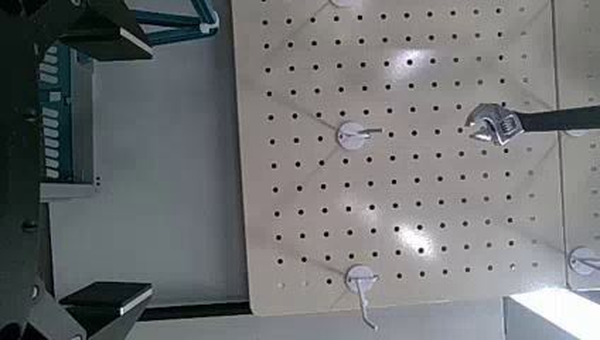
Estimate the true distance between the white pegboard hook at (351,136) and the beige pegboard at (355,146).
Looks like 13 mm.
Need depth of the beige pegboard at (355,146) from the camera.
368 mm or so.
